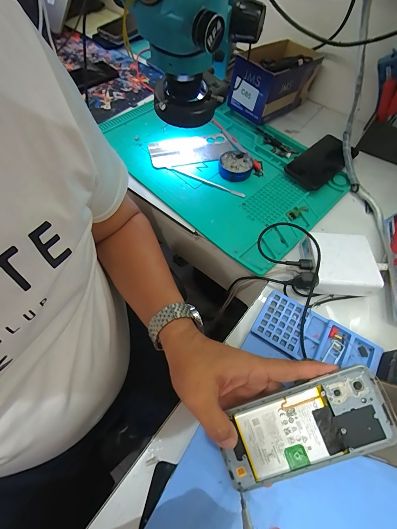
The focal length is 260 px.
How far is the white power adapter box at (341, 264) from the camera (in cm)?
37.2
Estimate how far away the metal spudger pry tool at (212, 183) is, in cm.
46.7
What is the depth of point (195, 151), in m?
0.50
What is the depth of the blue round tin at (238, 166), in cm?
47.6
